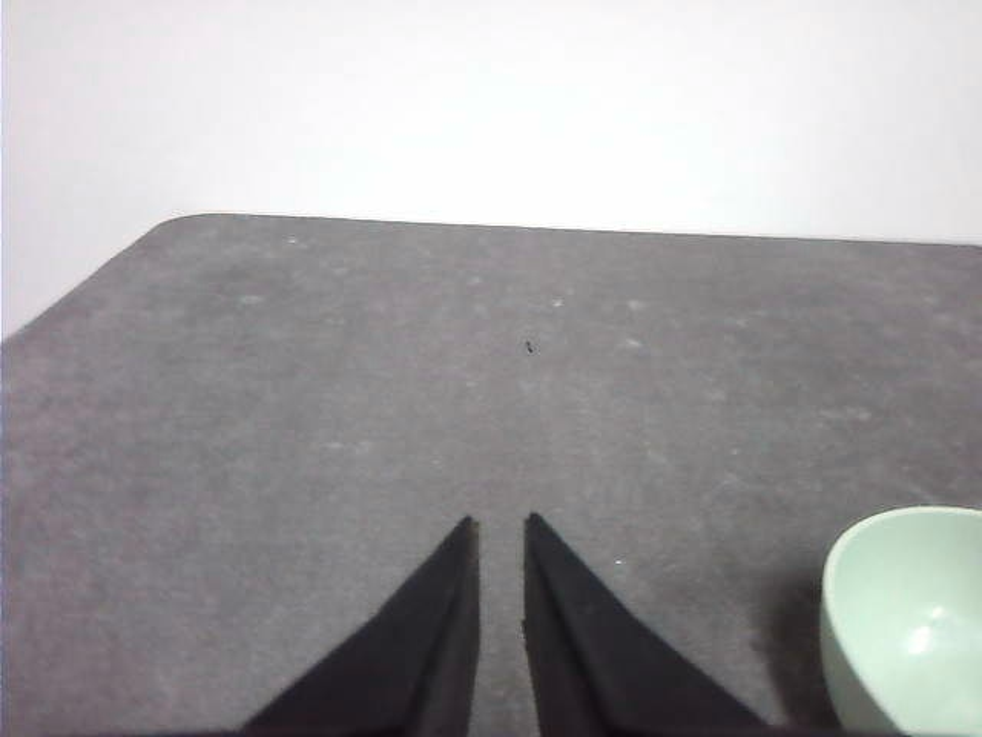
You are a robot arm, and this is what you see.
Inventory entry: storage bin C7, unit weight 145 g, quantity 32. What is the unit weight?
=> 145 g
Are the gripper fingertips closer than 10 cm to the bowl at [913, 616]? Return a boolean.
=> false
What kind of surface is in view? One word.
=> Tabletop
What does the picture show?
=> A robot gripper's dark fingers point over a mostly empty grey surface, with a pale green bowl at the lower right and a white background.
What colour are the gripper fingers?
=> Dark grey or black
